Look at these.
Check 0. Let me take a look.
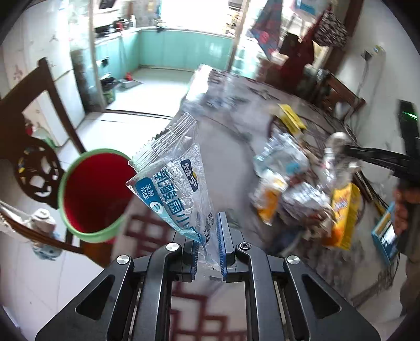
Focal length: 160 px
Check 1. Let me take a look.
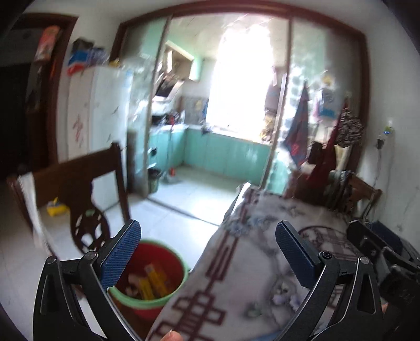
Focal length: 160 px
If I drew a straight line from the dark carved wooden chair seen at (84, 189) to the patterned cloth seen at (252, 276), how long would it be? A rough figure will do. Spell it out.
twenty-one inches
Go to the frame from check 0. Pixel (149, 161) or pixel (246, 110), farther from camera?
pixel (246, 110)
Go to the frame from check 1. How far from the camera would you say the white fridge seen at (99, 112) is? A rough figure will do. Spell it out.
forty-four inches
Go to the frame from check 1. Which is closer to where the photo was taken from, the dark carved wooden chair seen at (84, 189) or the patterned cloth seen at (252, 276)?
the patterned cloth
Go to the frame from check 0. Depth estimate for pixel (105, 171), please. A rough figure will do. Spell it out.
sixteen inches
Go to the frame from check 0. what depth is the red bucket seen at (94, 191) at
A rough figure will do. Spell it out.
seventeen inches
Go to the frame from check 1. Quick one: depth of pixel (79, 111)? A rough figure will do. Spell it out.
forty-two inches
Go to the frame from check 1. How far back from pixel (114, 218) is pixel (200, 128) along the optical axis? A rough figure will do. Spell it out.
fifty-six inches
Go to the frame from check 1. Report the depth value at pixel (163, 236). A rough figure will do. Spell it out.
fifty-three inches
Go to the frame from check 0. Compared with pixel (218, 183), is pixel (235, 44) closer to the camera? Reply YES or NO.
NO
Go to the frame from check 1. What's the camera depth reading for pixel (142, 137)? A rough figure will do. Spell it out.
sixty-five inches
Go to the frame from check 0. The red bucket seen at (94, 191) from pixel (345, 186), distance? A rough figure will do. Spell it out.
twenty-five inches
